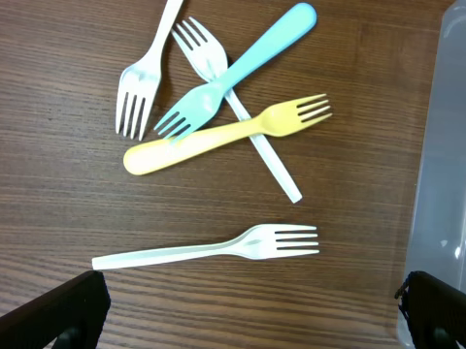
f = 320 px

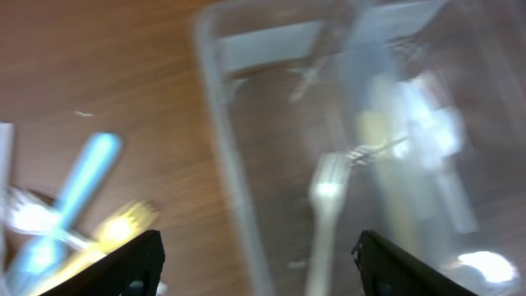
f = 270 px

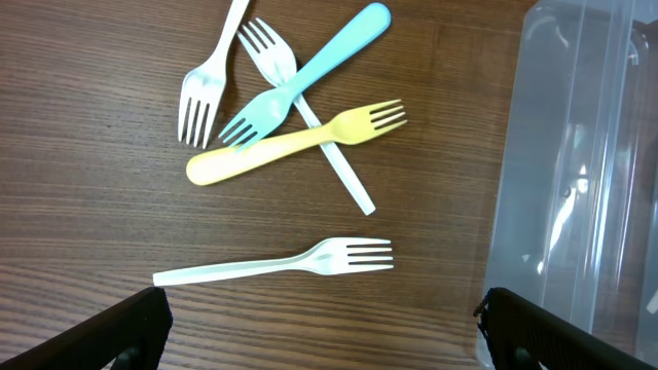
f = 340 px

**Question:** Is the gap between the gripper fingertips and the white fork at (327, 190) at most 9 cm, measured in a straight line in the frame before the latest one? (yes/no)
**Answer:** No.

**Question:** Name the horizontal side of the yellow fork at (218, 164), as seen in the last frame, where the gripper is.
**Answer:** Right.

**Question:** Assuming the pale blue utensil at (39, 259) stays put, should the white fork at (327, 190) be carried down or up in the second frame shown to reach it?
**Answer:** Down.

